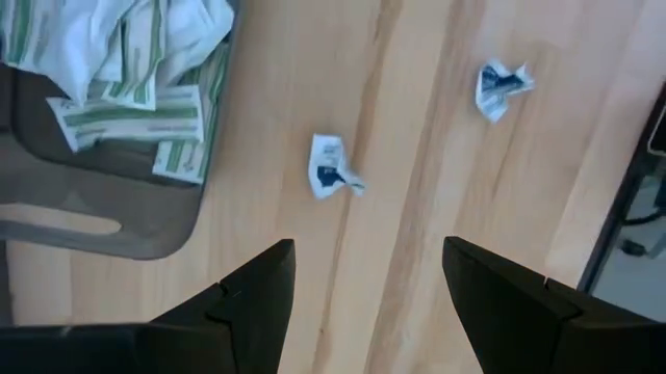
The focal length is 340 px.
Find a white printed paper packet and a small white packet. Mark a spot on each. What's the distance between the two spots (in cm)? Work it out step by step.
White printed paper packet: at (102, 121), depth ≈ 19.8 cm
Small white packet: at (329, 172), depth ≈ 23.5 cm
Difference in the image plane ≈ 13.7 cm
Depth difference = 23.5 - 19.8 = 3.7 cm
Straight-line distance = √(difference in the image plane² + depth difference²) = √(13.7² + 3.7²) = 14.2 cm
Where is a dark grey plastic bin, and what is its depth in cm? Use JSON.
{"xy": [98, 182], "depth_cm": 21.9}
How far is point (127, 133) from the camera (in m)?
0.20
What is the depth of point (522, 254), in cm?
28.3
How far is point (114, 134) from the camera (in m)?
0.20
